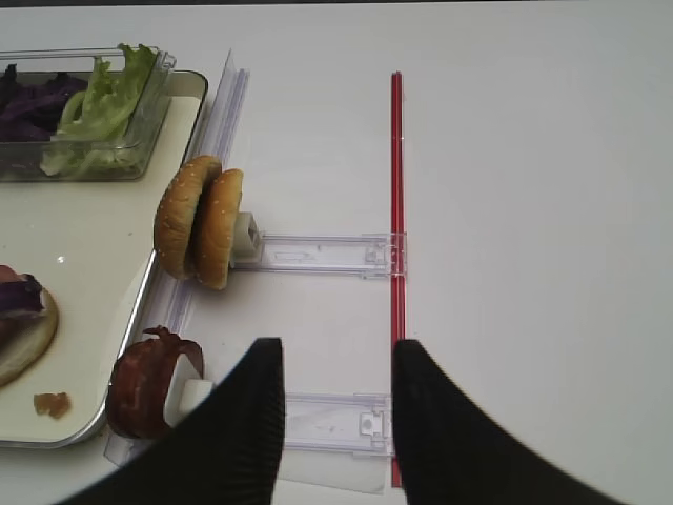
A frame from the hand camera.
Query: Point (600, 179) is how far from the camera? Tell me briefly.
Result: From where the picture was taken, point (600, 179) is about 41.7cm away.
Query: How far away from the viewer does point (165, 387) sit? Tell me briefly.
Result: The z-distance from the camera to point (165, 387) is 28.6cm.
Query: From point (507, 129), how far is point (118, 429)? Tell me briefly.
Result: Taking depth into account, point (507, 129) and point (118, 429) are 37.6cm apart.
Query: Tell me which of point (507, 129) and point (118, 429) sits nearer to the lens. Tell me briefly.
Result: Point (507, 129) and point (118, 429) differ in depth, and the closer of them is point (118, 429).
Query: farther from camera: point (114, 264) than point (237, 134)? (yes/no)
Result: No
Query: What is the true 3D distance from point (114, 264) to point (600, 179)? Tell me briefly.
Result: From point (114, 264) to point (600, 179) it is 39.2cm.
